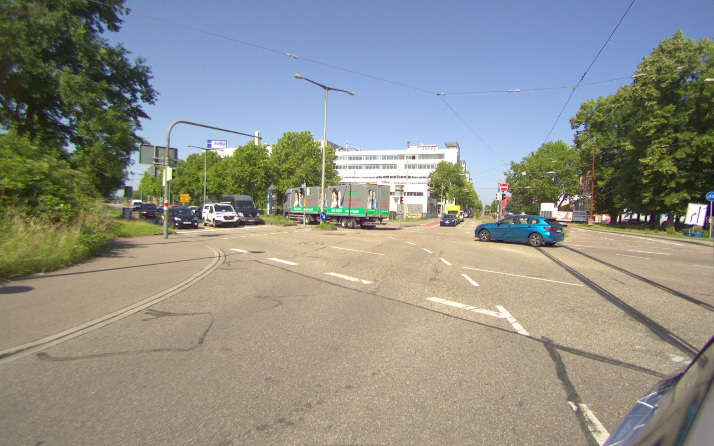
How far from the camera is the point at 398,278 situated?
26.8ft

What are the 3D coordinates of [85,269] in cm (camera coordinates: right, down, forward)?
(-577, 106, 797)

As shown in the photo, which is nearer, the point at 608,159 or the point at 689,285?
the point at 689,285

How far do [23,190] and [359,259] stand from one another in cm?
888

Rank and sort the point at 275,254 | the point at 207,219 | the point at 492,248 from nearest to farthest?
1. the point at 275,254
2. the point at 492,248
3. the point at 207,219

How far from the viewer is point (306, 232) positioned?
22139 millimetres

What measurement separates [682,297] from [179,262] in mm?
11020

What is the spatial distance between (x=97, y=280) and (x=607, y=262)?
45.1 ft

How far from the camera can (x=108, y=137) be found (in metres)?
25.2

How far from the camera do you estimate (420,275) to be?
8510 mm

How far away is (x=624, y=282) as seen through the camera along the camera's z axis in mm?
8204

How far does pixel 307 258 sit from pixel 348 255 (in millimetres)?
1530

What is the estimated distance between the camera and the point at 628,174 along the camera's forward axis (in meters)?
49.1

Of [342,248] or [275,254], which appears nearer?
[275,254]

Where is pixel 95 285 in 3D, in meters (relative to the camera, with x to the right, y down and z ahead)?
(-4.60, 1.15, 6.60)

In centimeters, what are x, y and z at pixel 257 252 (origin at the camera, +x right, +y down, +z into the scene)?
(-311, 108, 1220)

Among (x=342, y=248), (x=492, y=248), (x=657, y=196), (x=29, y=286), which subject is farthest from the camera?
(x=657, y=196)

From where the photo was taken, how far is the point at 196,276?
7.99 m

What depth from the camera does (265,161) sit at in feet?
202

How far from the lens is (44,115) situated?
94.4 feet

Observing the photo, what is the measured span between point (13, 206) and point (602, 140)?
73.0 metres

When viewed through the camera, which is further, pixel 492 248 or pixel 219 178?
pixel 219 178

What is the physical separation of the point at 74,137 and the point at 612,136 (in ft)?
245
